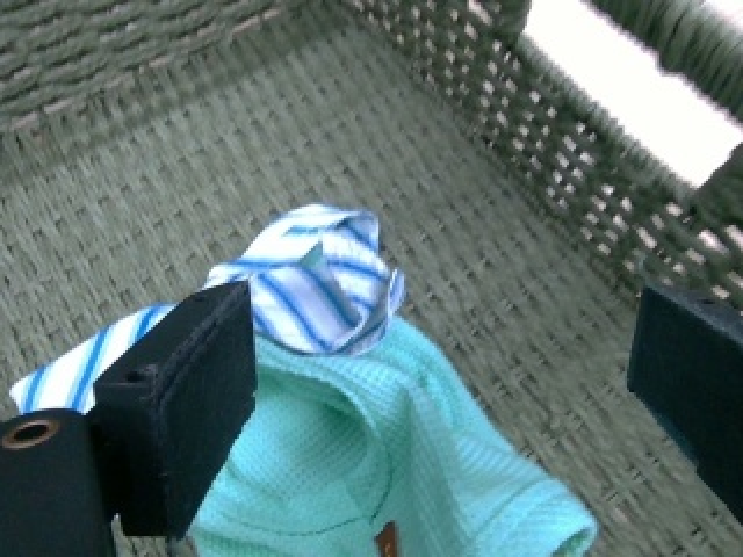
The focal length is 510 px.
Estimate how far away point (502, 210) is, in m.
0.23
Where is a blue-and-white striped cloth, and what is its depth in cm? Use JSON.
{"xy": [326, 286], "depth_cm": 17.4}
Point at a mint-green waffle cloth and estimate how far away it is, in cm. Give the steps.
Location: (370, 449)
Edge pixels: (394, 321), (394, 527)
Apparent size = 527 - 321 = 206 px
Actual size ~ 7.0 cm
Depth = focal length * actual size / apparent size = 510 * 7.0 / 206 = 17.3 cm
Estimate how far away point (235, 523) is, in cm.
17.0
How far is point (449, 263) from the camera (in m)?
0.22
